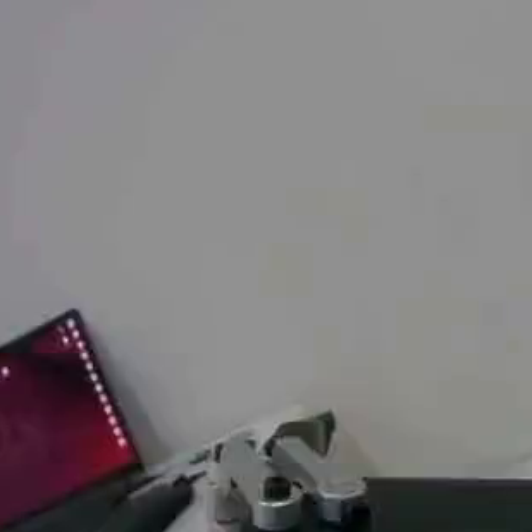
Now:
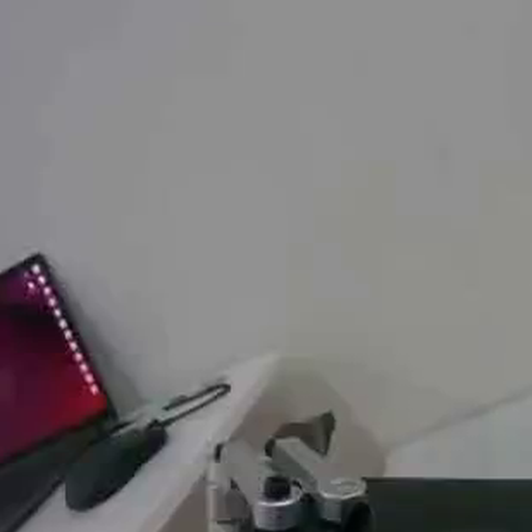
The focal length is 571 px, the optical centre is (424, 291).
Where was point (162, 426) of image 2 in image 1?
[189, 482]
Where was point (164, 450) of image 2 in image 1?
[191, 508]
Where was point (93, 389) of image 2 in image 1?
[121, 443]
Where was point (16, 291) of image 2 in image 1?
[51, 345]
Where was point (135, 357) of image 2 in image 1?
[162, 410]
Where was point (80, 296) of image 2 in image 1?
[111, 350]
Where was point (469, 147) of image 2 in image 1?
[490, 209]
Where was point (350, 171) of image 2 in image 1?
[375, 232]
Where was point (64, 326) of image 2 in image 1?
[95, 379]
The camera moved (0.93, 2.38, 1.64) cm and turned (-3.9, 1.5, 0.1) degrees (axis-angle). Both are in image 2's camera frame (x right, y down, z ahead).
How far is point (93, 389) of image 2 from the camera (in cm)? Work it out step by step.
In image 1: (121, 443)
Lens distortion: small
Without the rotation = (121, 443) rotated by (3.9, -1.5, -0.1) degrees = (107, 404)
Disparity in y = 404 - 389 = 15 px
Pixels from centre = 404 - 291 = 113 px
Depth = (focal length × move down - pixels from centre × move ahead) / disparity = (571 × 2.38 - 113 × 1.64) / 15 = (1358.98 - 185.32) / 15 = 1173.66 / 15 = 78.2 cm
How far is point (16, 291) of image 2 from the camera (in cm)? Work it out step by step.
In image 1: (51, 345)
Lens distortion: too large to triangulate
Depth ≈ 77.2 cm
